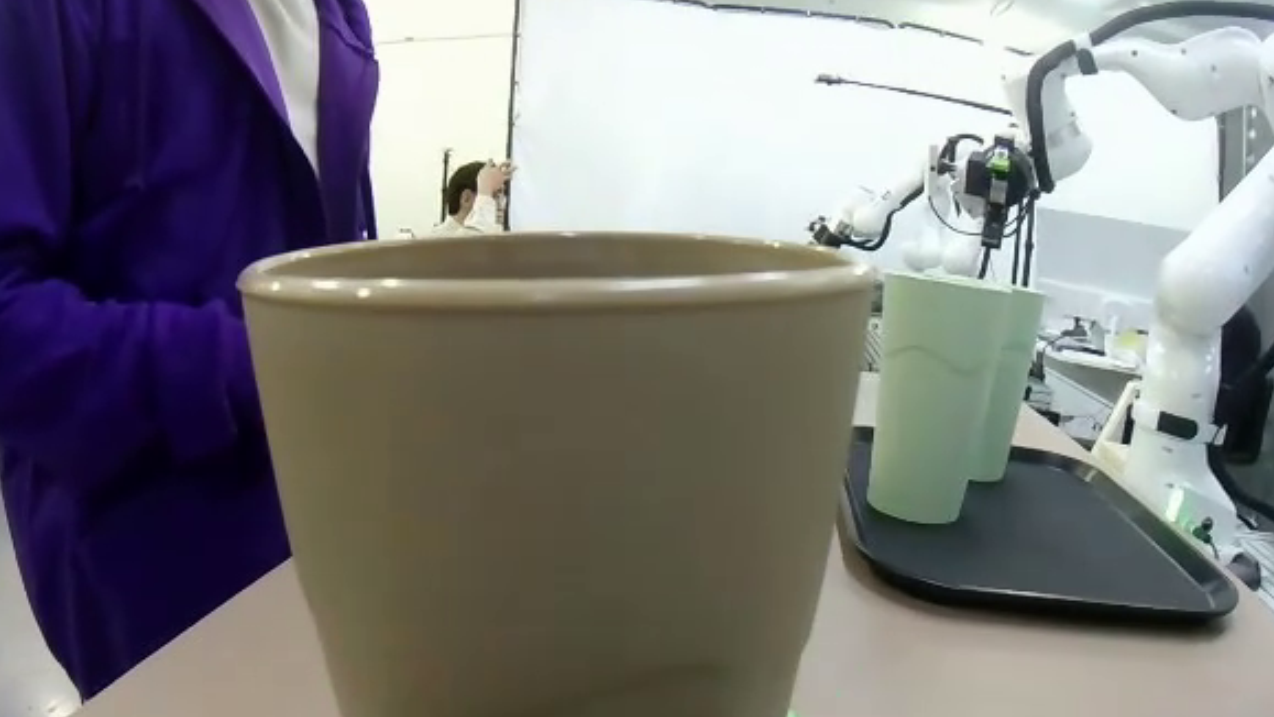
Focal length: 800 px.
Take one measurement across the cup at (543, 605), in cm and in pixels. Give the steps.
True size ≈ 5.7 cm
Opposite edges: (309, 605), (817, 605)
Size in pixels = 817 − 309 = 508 px
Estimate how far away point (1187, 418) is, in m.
0.75
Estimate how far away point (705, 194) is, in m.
3.25
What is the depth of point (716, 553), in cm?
7.2
